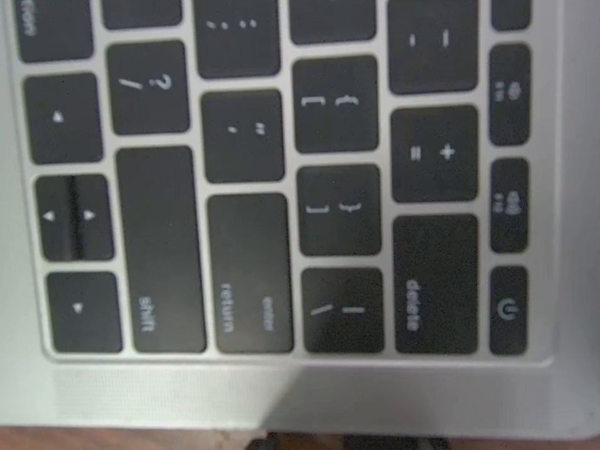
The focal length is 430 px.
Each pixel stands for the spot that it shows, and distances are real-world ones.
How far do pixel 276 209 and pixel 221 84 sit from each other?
2.5cm

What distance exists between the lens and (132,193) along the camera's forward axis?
89mm

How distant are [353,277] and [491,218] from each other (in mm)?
28

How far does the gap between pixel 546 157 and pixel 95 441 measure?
0.12m

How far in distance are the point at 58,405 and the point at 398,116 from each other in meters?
0.09

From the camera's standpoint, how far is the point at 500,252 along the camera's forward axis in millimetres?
77

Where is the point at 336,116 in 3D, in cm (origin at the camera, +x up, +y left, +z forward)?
(1.9, -0.7, 7.9)

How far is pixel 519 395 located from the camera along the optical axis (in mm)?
80

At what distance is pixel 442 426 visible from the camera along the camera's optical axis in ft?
0.27

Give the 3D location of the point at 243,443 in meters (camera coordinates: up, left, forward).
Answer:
(-0.049, 0.013, 0.104)

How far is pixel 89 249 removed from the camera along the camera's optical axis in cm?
9.2

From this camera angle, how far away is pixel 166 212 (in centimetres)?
8.8

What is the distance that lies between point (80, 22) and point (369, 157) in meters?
0.06

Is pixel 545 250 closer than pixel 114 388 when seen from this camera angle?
Yes

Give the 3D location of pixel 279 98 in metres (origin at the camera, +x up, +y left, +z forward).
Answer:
(0.022, 0.003, 0.081)

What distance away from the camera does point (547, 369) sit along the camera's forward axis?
0.08m

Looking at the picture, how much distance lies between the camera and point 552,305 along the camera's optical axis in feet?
0.25

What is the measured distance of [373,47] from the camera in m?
0.08
